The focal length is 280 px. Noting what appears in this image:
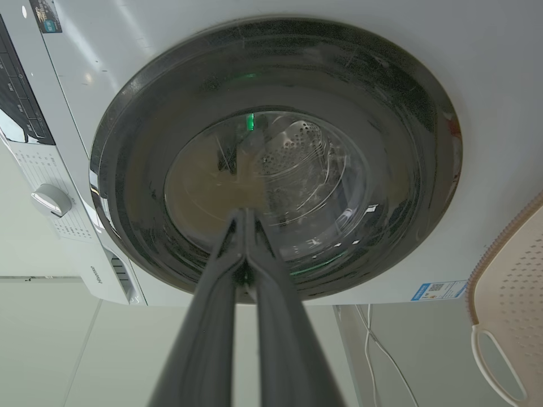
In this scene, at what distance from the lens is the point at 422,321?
877 millimetres

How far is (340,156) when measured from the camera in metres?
0.407

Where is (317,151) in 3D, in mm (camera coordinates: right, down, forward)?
(65, -76, 419)

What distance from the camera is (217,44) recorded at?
0.857 feet

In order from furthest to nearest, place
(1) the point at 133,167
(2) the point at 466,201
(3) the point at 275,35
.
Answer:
1. (2) the point at 466,201
2. (1) the point at 133,167
3. (3) the point at 275,35

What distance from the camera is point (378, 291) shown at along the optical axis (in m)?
0.608

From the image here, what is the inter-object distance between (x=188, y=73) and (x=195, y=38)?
0.039 meters

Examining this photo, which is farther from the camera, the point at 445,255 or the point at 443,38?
the point at 445,255

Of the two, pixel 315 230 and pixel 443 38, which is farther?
pixel 315 230

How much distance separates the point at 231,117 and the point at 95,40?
17.1cm

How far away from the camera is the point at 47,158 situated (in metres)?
0.371

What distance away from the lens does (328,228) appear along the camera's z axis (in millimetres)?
506

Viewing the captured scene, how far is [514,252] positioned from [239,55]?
0.479 metres

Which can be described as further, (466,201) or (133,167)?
(466,201)

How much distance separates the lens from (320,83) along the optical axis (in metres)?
0.295

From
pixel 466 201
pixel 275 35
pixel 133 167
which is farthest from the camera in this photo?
pixel 466 201

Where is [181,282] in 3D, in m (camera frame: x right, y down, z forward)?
(-0.164, 0.144, 0.498)

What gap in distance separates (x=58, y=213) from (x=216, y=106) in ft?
1.064

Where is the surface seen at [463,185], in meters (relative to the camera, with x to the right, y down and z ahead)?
(0.298, -0.029, 0.462)

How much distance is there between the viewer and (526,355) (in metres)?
0.463

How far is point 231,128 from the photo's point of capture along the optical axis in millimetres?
360

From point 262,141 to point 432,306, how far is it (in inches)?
28.46

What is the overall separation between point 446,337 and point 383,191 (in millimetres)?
598
